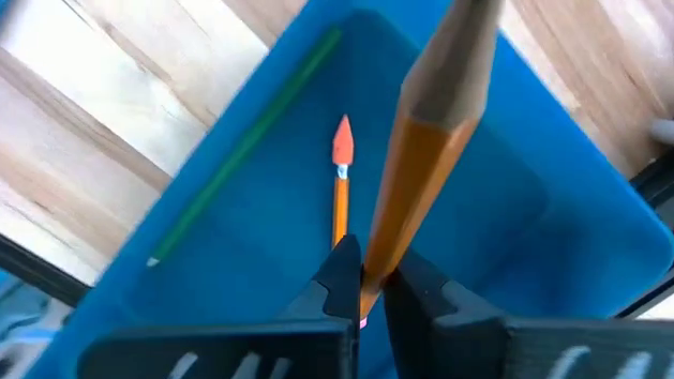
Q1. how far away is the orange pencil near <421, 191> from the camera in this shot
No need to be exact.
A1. 6 centimeters

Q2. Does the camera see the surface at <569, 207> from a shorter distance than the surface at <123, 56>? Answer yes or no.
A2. no

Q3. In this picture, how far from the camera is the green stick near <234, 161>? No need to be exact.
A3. 19 centimeters

